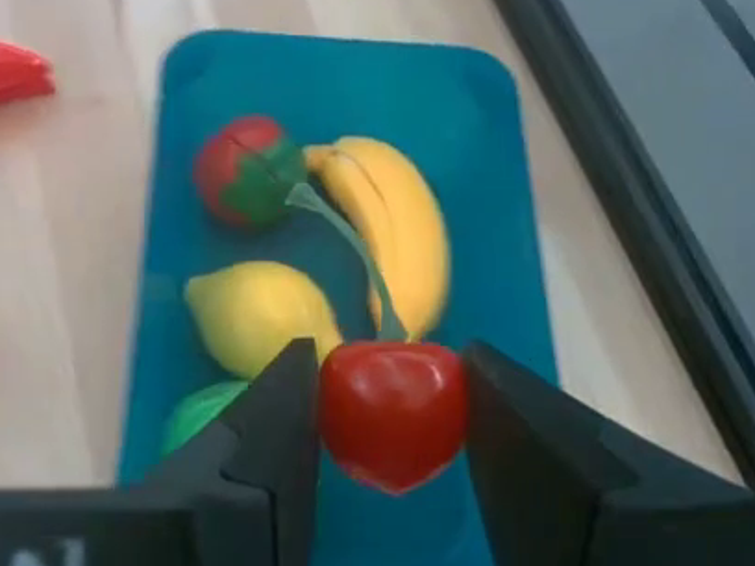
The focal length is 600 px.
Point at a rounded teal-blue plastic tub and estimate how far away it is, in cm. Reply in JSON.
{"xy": [498, 224], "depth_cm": 22.0}
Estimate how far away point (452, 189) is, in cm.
25.1
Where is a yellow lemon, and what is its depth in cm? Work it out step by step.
Location: (258, 313)
Edge pixels: (201, 335), (324, 295)
Span in pixels = √((324 - 201)² + (335 - 295)²) = 129 px
Physical span ≈ 4.7 cm
Distance = focal length × physical span / span in pixels = 600 × 4.7 / 129 = 21.9 cm
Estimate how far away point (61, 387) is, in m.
0.227
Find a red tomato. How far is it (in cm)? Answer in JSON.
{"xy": [245, 167], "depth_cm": 22.1}
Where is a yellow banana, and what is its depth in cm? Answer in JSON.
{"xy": [400, 224], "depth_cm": 23.0}
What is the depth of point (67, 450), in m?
0.219
